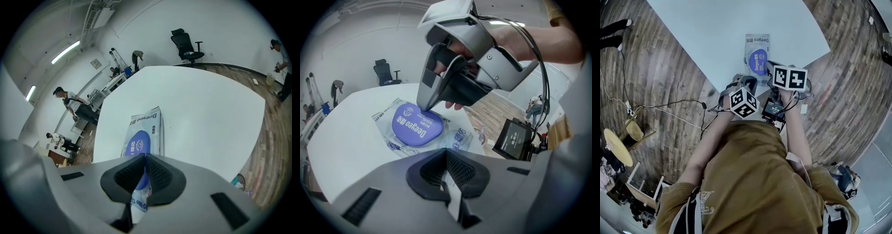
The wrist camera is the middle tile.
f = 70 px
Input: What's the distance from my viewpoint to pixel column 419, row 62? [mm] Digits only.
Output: 1981
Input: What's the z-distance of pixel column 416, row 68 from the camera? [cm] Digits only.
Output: 205.1
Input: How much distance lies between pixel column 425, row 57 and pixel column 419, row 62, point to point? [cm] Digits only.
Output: 27.9
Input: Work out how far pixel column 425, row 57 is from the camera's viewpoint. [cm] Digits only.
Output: 198.5
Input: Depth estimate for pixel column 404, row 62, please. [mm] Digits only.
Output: 1705
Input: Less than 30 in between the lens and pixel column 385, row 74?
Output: no
